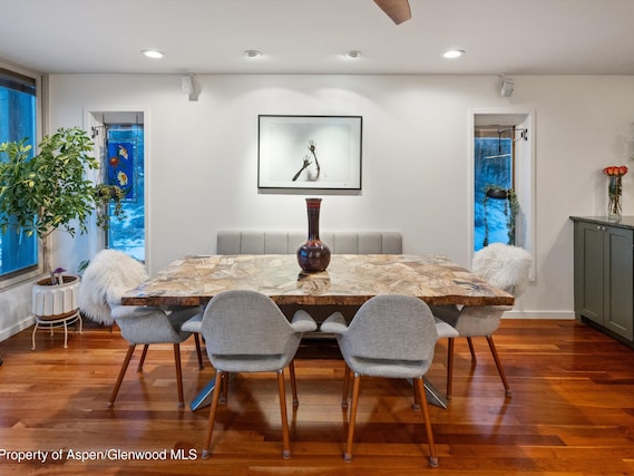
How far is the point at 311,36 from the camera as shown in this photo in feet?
10.1

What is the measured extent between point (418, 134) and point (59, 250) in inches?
145

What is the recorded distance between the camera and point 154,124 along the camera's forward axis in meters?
4.09

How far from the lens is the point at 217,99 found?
4086mm

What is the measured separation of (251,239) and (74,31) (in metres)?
2.11

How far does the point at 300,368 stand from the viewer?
3002 millimetres

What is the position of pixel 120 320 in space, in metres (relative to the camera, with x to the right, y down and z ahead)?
(-1.08, 0.45, 2.33)

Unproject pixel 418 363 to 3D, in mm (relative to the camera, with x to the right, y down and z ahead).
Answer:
(465, 578, 1965)

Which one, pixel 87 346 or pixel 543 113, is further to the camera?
pixel 543 113

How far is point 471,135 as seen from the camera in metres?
4.12

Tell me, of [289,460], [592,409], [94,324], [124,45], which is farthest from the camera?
[94,324]

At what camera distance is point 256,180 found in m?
4.14

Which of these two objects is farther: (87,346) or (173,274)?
(87,346)

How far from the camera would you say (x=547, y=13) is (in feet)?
8.84

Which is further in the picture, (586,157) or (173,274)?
(586,157)

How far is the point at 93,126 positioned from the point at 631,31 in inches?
178

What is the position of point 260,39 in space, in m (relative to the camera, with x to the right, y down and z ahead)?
(-0.42, -1.46, 3.14)

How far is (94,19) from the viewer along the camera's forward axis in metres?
2.76

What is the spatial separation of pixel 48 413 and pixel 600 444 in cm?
289

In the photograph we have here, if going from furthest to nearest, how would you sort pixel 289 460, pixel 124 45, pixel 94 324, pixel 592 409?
pixel 94 324 → pixel 124 45 → pixel 592 409 → pixel 289 460

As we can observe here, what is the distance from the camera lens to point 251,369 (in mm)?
1954

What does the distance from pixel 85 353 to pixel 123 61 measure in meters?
2.45

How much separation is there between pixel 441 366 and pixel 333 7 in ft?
8.15
